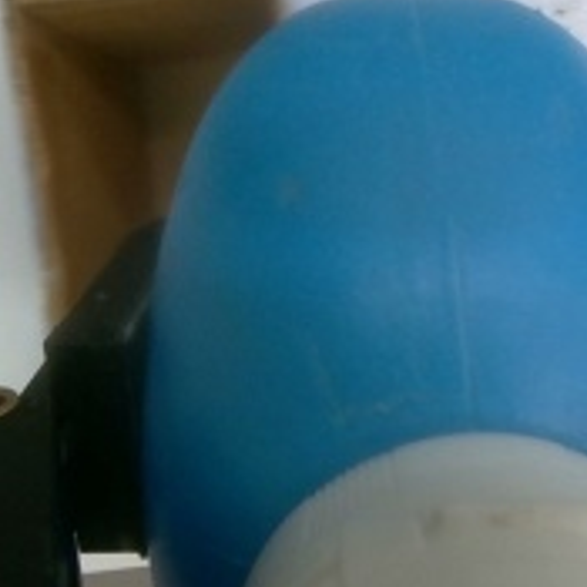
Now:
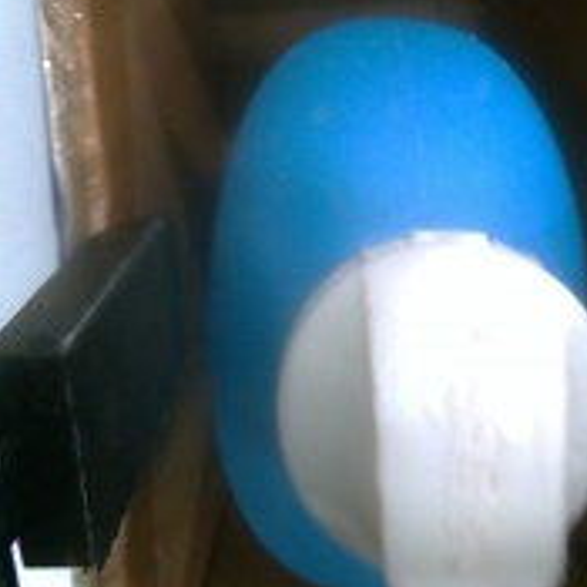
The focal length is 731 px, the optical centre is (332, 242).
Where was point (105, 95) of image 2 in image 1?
[41, 124]
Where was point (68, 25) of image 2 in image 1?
[23, 100]
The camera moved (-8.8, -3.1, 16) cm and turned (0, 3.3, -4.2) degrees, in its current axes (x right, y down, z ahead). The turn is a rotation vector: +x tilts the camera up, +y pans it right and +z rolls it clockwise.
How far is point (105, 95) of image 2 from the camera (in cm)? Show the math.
Same point in image 1: (41, 124)
Lens distortion: small
Without the rotation = (41, 124) rotated by (0, -3.3, 4.2) degrees = (1, 98)
Shift in x = 1 - 105 = -104 px
Pixels from centre = 1 - 332 = -331 px
Depth = (focal length · move right - pixels from centre · move ahead) / shift = (731 · (-8.8) - (-331) · 16) / (-104) = (-6432.8 - (-5296)) / (-104) = -1136.8 / (-104) = 10.9 cm
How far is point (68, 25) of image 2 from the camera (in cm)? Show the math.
Same point in image 1: (23, 100)
Lens distortion: small
Without the rotation = (23, 100) rotated by (0, -3.3, 4.2) degrees = (-16, 72)
Shift in x = -16 - 68 = -84 px
Pixels from centre = -16 - 332 = -348 px
Depth = (focal length · move right - pixels from centre · move ahead) / shift = (731 · (-8.8) - (-348) · 16) / (-84) = (-6432.8 - (-5568)) / (-84) = -864.8 / (-84) = 10.3 cm
